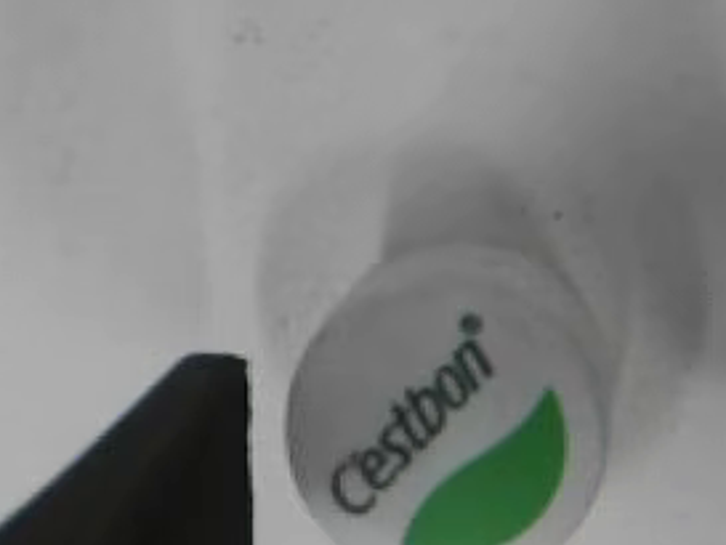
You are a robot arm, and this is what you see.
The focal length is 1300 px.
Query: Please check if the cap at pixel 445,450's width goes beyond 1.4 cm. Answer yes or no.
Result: Yes.
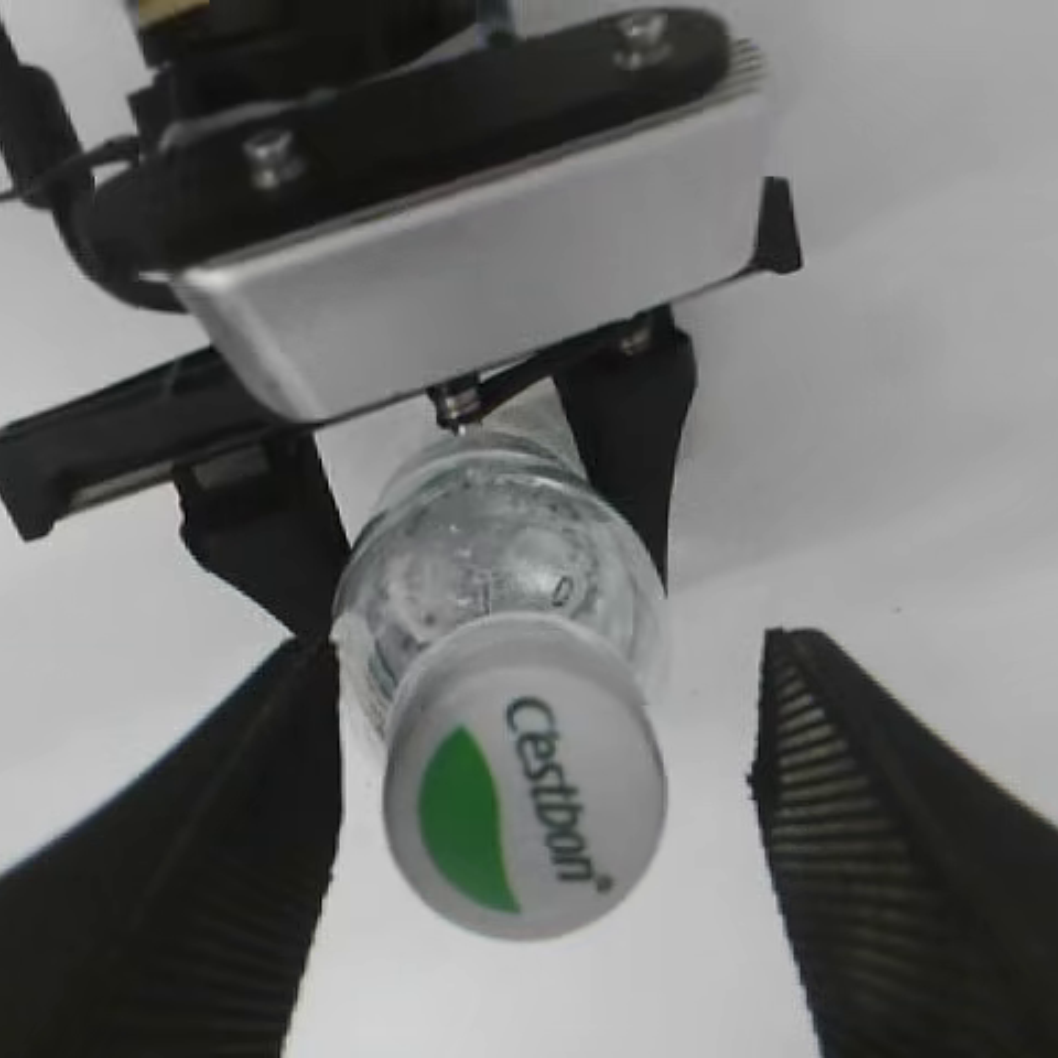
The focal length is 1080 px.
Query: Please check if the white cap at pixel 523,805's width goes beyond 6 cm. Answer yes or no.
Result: No.
